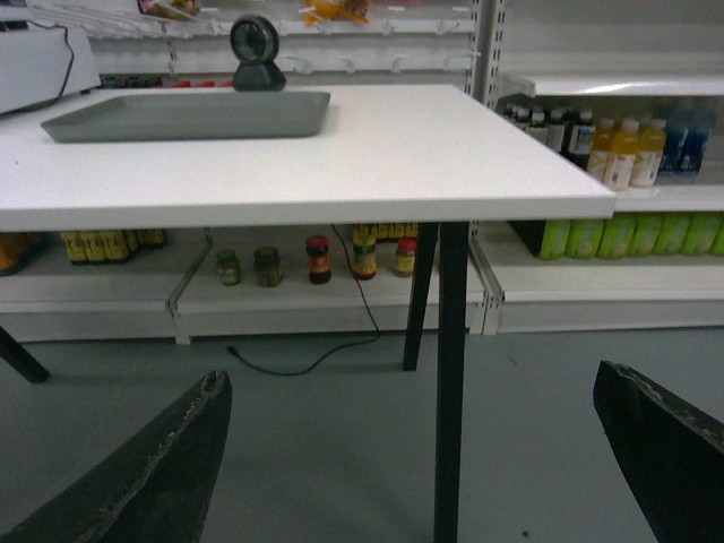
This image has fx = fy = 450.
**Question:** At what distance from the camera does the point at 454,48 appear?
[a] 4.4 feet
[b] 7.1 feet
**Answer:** a

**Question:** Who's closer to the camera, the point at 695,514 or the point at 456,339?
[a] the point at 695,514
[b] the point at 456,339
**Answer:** a

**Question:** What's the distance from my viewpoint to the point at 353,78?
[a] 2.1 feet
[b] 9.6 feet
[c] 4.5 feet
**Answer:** c

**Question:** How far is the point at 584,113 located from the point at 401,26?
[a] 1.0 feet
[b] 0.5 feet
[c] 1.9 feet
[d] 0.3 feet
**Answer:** c

